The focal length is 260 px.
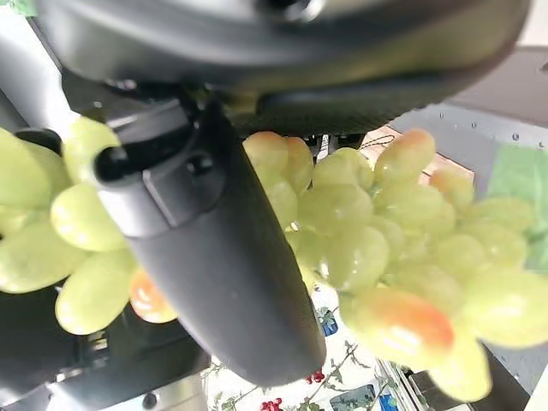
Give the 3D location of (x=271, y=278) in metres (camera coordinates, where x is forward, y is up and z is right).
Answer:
(0.063, -0.016, 0.000)

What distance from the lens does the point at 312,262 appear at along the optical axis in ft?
0.302

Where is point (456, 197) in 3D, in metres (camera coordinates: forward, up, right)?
(0.114, 0.007, 0.081)

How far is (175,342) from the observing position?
12.7 centimetres

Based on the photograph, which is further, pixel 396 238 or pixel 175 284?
pixel 396 238

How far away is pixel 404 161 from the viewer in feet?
0.343

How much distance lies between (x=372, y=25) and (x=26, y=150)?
0.421 feet

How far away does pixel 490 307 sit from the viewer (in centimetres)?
8.3

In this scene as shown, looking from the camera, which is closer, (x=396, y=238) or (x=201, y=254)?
(x=201, y=254)

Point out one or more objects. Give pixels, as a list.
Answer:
- grapes (385, 248)

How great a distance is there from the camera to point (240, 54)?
0.046m

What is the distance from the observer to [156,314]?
9.1 cm

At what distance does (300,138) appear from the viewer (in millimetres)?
102

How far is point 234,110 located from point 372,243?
59 millimetres

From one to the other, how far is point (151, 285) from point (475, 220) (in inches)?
4.92

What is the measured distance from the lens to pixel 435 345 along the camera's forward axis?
7.4 cm

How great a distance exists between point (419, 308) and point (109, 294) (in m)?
0.102
